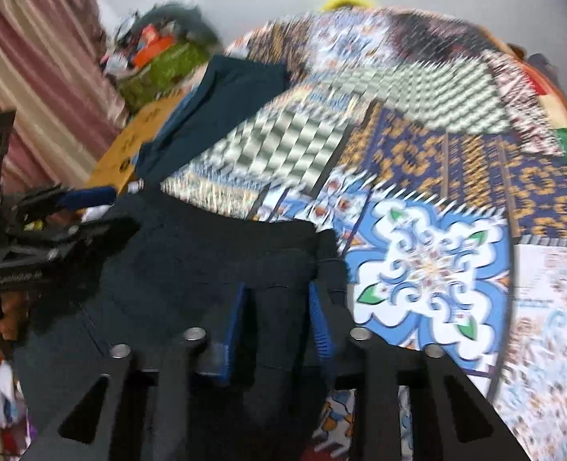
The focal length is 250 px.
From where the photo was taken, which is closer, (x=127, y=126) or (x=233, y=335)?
(x=233, y=335)

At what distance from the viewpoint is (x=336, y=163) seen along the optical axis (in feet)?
0.75

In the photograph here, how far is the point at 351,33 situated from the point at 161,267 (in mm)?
599

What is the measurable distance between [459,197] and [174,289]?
9.59 inches

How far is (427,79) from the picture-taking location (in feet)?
0.99

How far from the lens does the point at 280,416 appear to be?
0.08 m

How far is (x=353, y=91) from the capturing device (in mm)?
269

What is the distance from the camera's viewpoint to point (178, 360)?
0.202 feet

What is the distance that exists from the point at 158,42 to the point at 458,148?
161.3cm

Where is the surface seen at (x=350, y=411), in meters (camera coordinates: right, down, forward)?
(0.038, 0.099, 0.107)

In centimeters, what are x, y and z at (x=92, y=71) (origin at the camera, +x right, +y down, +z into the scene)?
(-135.1, -113.5, 109.5)

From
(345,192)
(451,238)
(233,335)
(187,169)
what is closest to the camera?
(233,335)

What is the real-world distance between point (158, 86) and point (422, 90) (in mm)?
1515

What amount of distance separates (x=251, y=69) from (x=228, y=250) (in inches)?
17.41

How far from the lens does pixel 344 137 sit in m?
0.24

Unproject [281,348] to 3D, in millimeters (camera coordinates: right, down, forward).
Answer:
(-1, 52, 102)

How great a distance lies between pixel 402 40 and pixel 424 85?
161mm

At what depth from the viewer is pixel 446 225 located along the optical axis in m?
0.17

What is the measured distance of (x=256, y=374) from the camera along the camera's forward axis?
0.09m

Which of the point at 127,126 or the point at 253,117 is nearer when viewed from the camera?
the point at 253,117

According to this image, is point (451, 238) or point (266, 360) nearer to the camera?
point (266, 360)

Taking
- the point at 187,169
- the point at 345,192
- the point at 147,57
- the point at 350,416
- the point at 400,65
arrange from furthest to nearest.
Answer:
the point at 147,57 > the point at 400,65 > the point at 187,169 > the point at 345,192 > the point at 350,416

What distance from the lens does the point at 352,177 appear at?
0.22 metres
